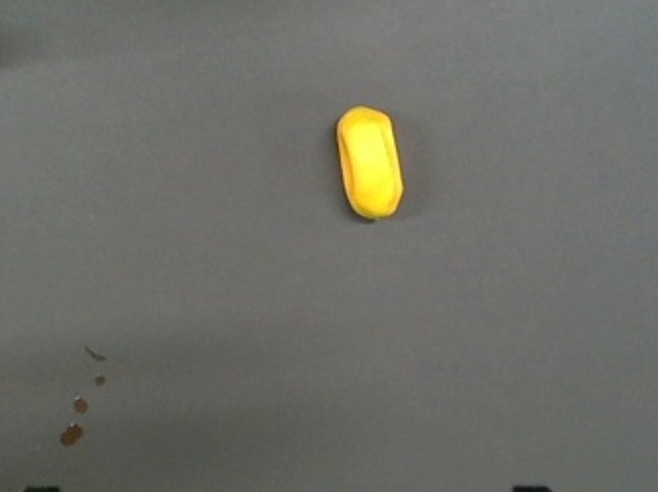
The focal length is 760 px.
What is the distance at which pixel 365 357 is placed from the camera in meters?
0.616

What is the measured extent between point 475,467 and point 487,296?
147 mm

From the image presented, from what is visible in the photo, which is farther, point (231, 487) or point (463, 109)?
point (231, 487)

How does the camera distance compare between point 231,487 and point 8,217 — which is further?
point 231,487

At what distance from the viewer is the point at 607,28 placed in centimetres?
57.2

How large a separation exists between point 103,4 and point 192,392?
12.25 inches

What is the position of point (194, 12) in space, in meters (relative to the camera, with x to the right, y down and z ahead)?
(-0.101, -0.175, 0.566)

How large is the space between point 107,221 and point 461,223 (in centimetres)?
27.8

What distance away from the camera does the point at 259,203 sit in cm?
59.3

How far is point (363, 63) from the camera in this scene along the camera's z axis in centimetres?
57.4

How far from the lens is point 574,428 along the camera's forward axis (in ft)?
2.062

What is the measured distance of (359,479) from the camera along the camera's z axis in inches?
24.99

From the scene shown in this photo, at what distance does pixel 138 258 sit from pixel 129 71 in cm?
14.5

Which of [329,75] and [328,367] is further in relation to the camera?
[328,367]

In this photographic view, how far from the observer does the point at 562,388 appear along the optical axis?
62.2cm

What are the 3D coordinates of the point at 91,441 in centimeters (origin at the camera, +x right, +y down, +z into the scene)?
(-19.7, 16.2, 62.7)

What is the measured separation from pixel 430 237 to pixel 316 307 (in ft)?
0.350

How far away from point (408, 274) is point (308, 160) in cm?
12.0

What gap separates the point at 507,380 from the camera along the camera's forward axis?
0.620 m

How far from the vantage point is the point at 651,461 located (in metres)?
0.635

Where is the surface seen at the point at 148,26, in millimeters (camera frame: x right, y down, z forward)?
(-136, -165, 568)
